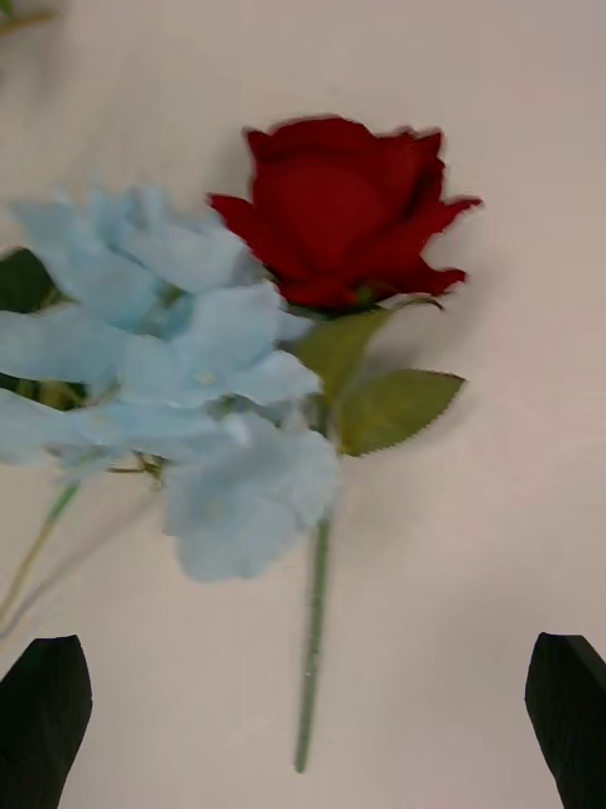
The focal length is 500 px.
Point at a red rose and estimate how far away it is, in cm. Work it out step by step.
Location: (338, 210)
Edges: (329, 311), (355, 122)
Span in pixels = sqrt((355 - 329)^2 + (311 - 122)^2) = 191 px
Actual span ≈ 5.9 cm
Distance = focal length * actual span / span in pixels = 500 * 5.9 / 191 = 15.4 cm
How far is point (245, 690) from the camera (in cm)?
28.3
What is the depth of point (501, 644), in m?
0.252
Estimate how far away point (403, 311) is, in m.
0.216
